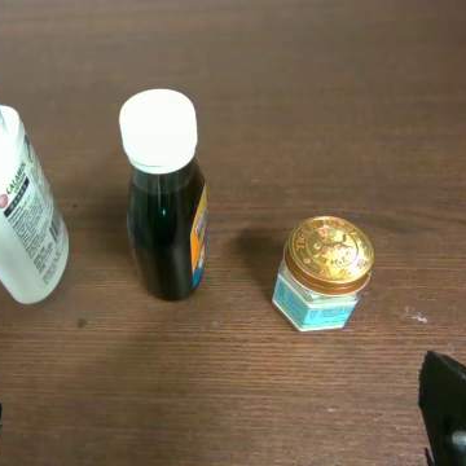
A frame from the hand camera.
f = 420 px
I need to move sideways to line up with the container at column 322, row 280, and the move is 6.0 cm right.
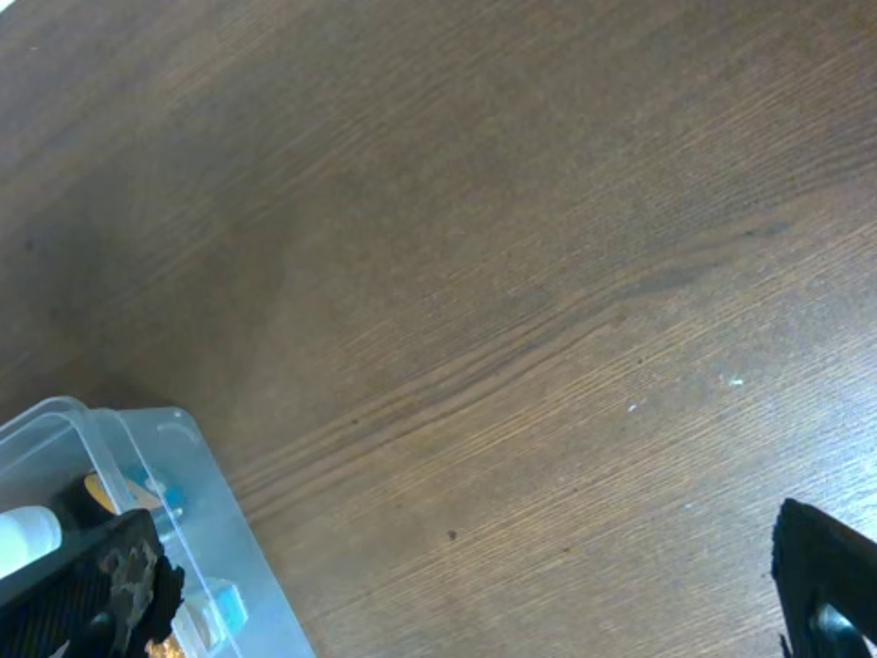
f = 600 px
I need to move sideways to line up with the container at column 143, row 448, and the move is 16.7 cm left.
